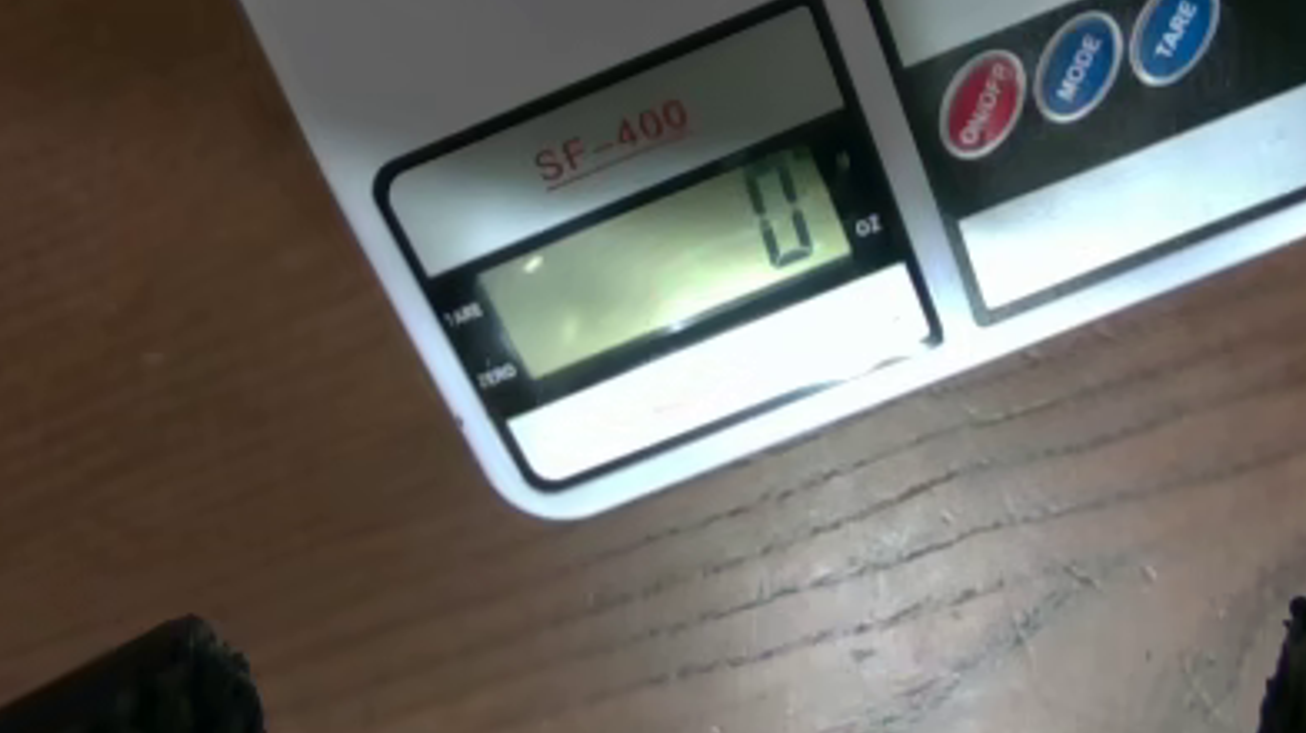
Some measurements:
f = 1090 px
Which direction, as seen by the camera, would carry the display toward the red button near (991, 91) rather than away from it: left or right?
Answer:
right
Would pushing the red button near (991, 91) toward the display send it rightward in this image?
Answer:
no
